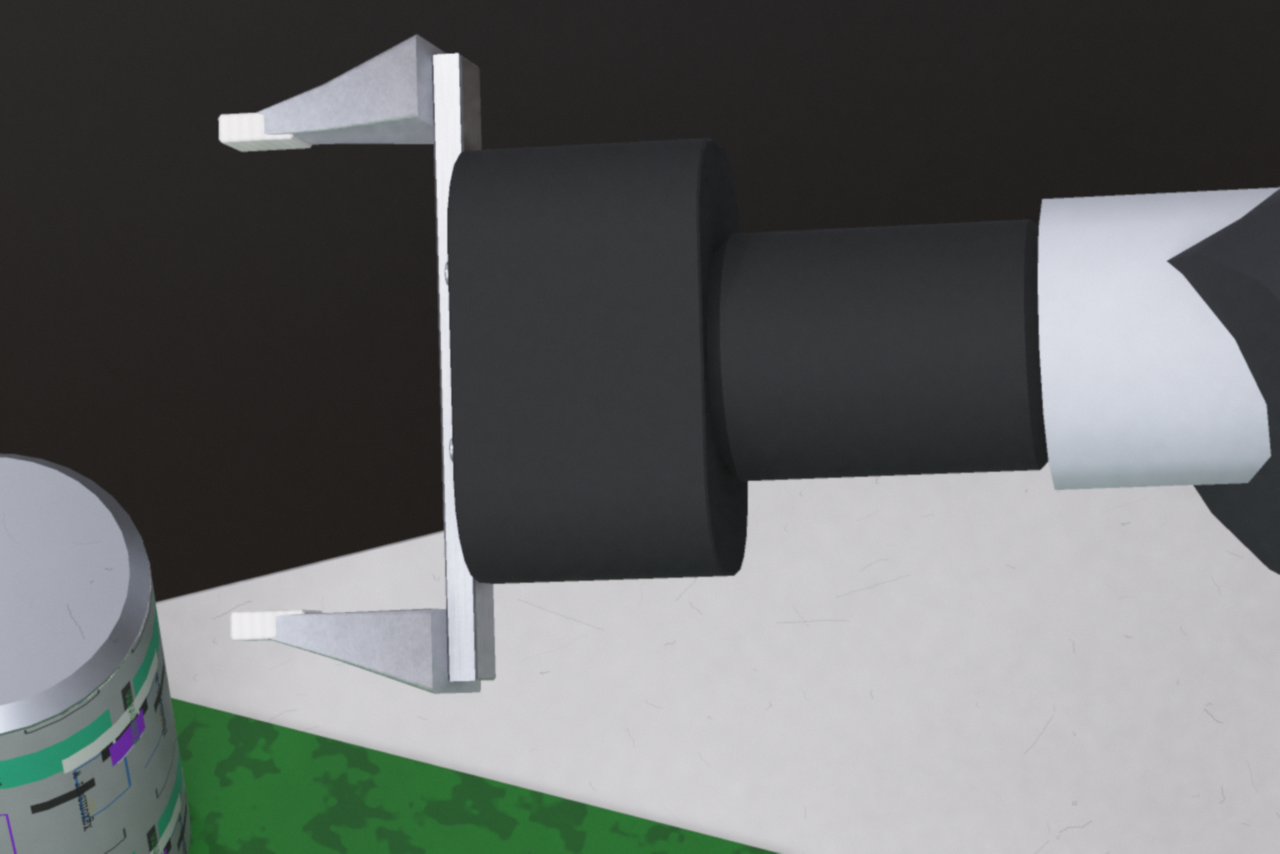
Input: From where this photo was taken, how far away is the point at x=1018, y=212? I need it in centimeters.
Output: 140.3 cm.
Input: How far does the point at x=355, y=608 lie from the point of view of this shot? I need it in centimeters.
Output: 102.0 cm.
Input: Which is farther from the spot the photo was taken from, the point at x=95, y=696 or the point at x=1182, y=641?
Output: The point at x=1182, y=641.
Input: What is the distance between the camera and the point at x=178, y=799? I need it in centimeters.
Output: 94.9 cm.
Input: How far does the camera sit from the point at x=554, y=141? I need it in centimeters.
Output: 130.2 cm.
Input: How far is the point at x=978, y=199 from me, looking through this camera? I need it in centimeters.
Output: 139.1 cm.
